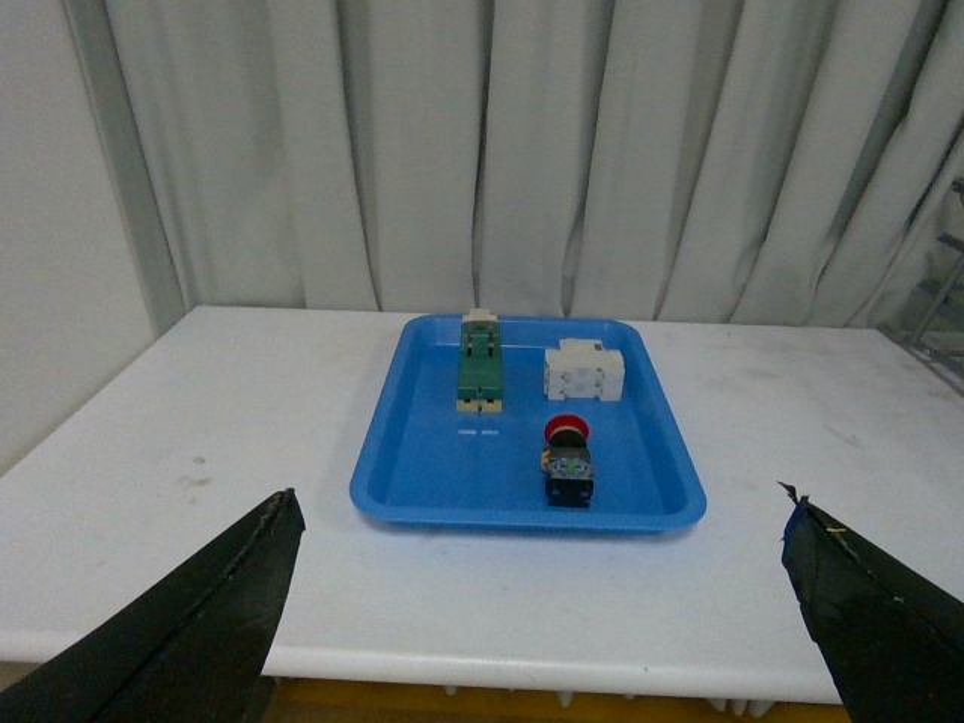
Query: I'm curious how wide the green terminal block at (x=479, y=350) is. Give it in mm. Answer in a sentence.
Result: The span of the green terminal block at (x=479, y=350) from edge to edge is 40 mm.
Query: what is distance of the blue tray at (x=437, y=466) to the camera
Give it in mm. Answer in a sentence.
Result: The range from the camera to the blue tray at (x=437, y=466) is 504 mm.
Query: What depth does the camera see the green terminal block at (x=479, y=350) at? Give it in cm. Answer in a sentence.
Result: The green terminal block at (x=479, y=350) sits 61.0 cm from the camera.
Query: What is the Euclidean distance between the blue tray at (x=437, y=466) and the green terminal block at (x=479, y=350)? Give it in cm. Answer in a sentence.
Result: Going straight from the blue tray at (x=437, y=466) to the green terminal block at (x=479, y=350) covers 15.0 cm.
